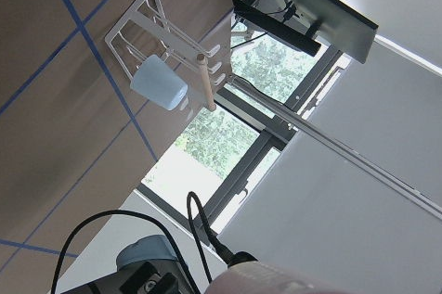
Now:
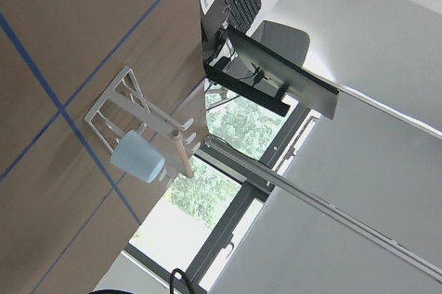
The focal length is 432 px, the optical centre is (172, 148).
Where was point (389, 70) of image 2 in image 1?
[427, 18]
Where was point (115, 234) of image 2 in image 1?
[131, 167]
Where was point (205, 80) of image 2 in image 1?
[232, 13]
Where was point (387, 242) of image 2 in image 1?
[409, 191]
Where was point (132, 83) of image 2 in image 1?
[156, 4]
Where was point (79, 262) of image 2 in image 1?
[94, 192]
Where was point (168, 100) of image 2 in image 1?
[193, 29]
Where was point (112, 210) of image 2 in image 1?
[129, 142]
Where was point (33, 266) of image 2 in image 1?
[49, 191]
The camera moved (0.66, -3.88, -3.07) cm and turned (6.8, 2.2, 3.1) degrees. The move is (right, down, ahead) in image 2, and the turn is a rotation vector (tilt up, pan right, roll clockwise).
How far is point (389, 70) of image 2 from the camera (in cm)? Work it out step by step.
Match in image 1: (427, 18)
Lens distortion: small
Corrected for the turn = (427, 18) rotated by (-6.8, -2.2, -3.1) degrees = (393, 62)
Parallax in y = 62 - 70 = -8 px, too small to triangulate
Estimated depth ≈ 251.1 cm
